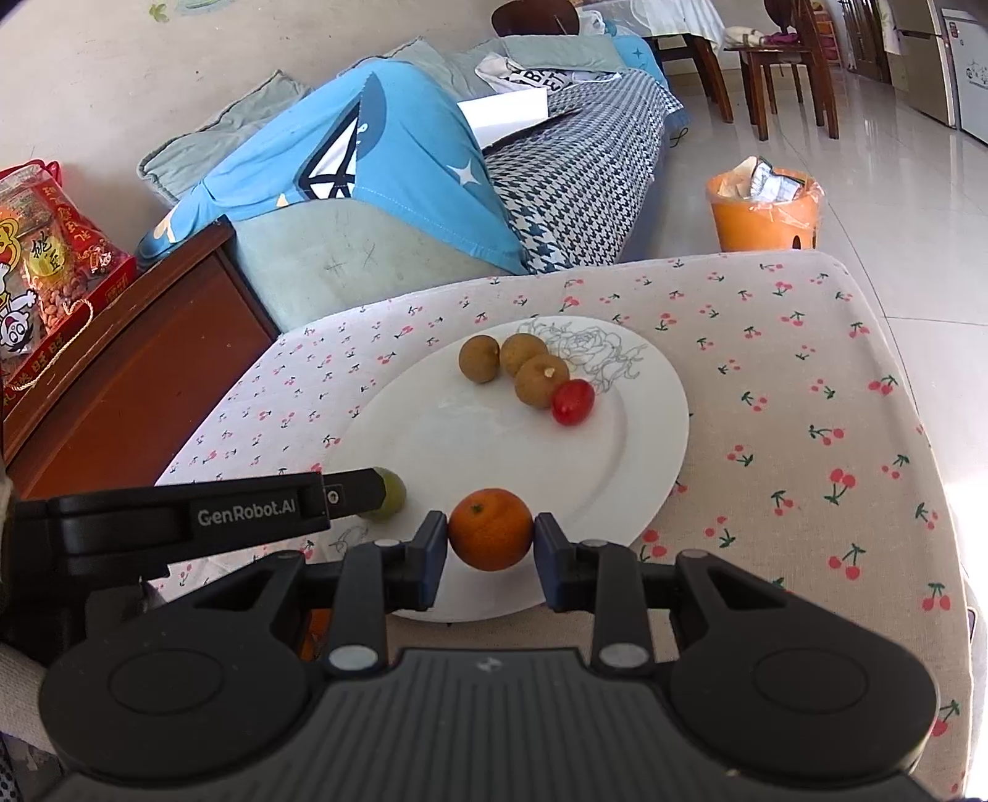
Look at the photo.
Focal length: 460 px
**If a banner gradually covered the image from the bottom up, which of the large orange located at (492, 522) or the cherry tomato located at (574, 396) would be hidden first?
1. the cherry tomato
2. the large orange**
2. the large orange

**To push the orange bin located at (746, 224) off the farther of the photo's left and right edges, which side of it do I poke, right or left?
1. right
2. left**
1. right

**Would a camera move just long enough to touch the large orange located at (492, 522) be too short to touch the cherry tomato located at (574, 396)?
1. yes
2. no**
1. yes

